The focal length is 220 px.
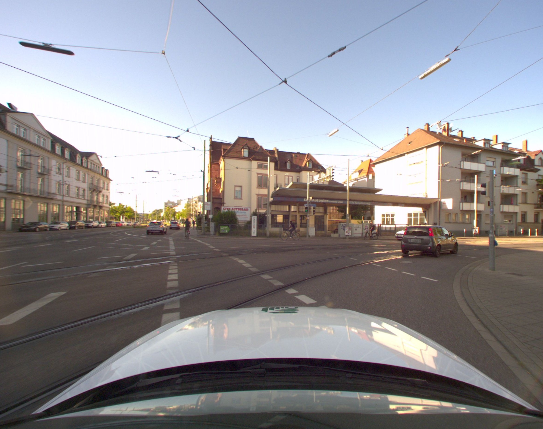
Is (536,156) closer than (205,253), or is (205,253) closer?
(205,253)

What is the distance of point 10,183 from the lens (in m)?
33.0

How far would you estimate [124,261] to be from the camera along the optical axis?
8.56m

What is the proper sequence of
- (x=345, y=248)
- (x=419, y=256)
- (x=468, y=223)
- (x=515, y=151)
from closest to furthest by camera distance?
(x=419, y=256), (x=345, y=248), (x=468, y=223), (x=515, y=151)

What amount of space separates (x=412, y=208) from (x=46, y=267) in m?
38.7

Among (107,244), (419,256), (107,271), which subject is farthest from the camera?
(107,244)

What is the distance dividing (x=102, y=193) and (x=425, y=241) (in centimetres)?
7603

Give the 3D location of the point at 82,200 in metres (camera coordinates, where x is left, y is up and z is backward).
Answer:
(43.32, 3.18, -52.83)

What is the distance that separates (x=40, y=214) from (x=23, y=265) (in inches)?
1751

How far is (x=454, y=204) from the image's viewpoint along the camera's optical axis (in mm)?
30436

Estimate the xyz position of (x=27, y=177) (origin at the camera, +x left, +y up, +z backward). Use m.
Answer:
(38.11, 5.72, -36.37)

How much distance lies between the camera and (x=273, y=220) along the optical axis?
125ft

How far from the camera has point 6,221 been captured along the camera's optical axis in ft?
106

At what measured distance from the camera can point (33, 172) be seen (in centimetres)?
3772

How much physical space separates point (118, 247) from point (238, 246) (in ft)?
22.3

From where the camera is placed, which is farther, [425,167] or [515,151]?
[515,151]

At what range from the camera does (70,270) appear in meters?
6.87

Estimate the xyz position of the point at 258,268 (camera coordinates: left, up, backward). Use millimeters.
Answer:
(405, -1725, -7191)

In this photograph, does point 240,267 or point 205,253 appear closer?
point 240,267

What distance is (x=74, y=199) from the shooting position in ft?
163

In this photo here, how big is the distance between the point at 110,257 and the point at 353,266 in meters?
9.60

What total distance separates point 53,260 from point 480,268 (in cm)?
1552

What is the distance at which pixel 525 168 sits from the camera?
35.1 m
